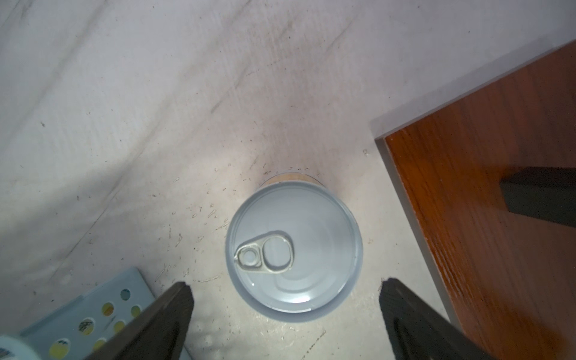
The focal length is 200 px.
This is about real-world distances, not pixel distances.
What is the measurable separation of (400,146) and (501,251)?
4.24 inches

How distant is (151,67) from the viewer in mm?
166

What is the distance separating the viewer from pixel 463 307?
0.157 m

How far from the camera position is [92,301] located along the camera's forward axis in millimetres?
132

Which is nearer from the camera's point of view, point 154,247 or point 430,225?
point 430,225

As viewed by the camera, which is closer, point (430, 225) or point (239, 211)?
point (239, 211)

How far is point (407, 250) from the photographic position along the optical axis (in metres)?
0.171

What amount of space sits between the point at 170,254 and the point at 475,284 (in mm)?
249

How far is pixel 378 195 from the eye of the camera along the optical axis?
168mm

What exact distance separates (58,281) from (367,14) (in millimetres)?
339

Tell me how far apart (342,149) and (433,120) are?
6.7 centimetres

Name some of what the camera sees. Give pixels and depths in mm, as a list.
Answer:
- orange-label can (294, 252): 113 mm

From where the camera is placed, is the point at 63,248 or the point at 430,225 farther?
the point at 63,248

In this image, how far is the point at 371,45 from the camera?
6.25 inches

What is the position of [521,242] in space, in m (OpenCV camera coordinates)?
(0.178, 0.047, 0.152)

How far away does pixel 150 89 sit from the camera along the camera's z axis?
16.7 cm

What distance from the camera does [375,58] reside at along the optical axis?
0.159 meters

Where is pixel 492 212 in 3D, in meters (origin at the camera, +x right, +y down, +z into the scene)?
(0.155, 0.026, 0.151)
